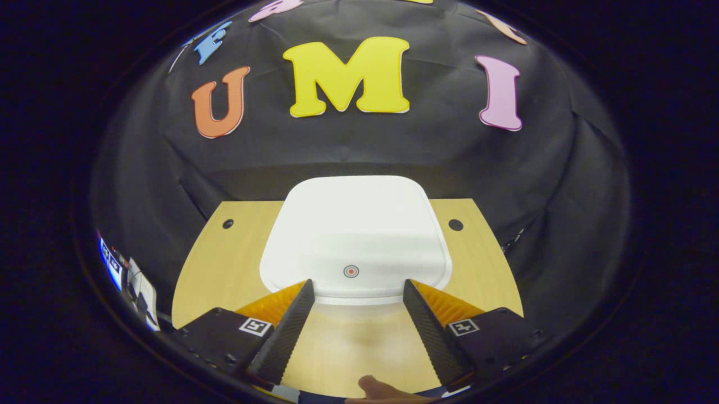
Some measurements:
[request] Estimate the camera's range to the spot at pixel column 412, row 80.
[reply] 34.5 centimetres.
[request] Estimate the camera's range to the spot at pixel column 310, row 187.
[reply] 26.2 centimetres.
[request] Estimate the camera's range to the spot at pixel column 240, row 103.
[reply] 37.9 centimetres.
[request] Estimate the camera's range to the spot at pixel column 235, row 257.
[reply] 45.9 centimetres.
[request] Estimate the camera's range to the spot at pixel column 499, row 293.
[reply] 33.0 centimetres.
